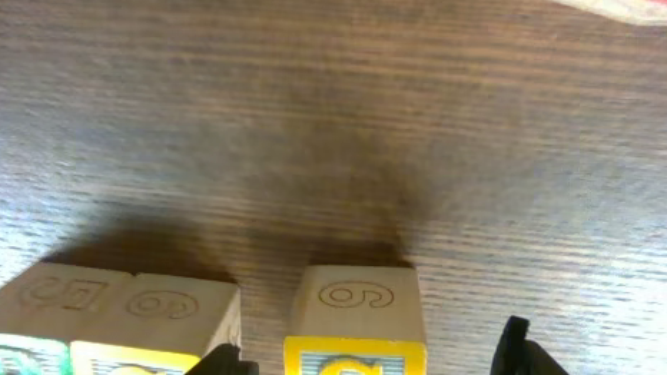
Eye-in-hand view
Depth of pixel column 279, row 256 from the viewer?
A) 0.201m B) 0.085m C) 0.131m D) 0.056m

C

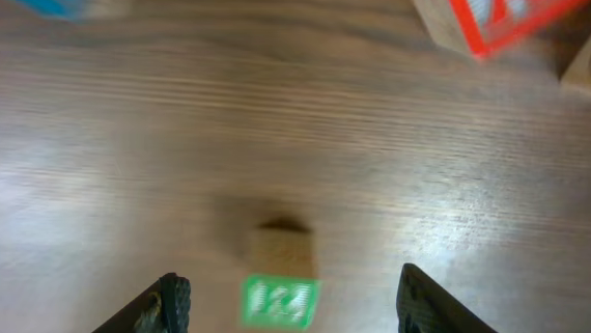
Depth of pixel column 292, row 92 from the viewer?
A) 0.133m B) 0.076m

A

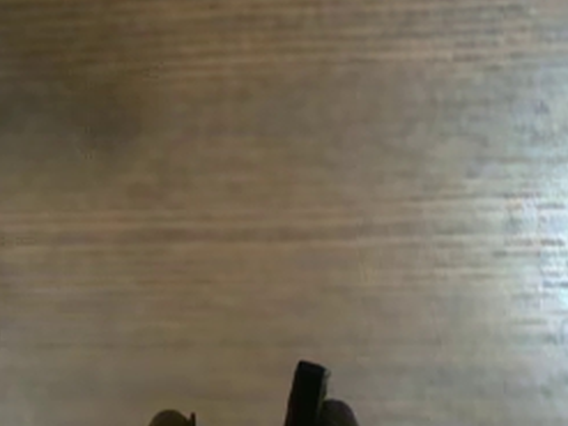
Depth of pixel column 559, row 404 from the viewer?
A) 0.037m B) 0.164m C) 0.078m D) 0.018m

B

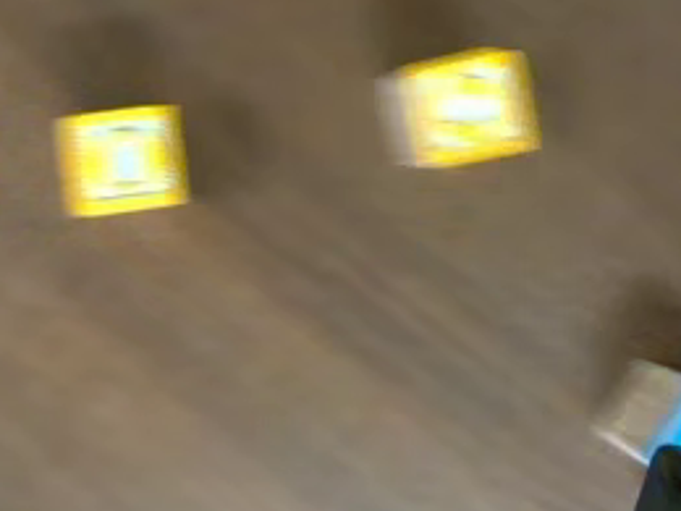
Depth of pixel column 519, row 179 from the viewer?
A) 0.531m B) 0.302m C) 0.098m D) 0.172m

B

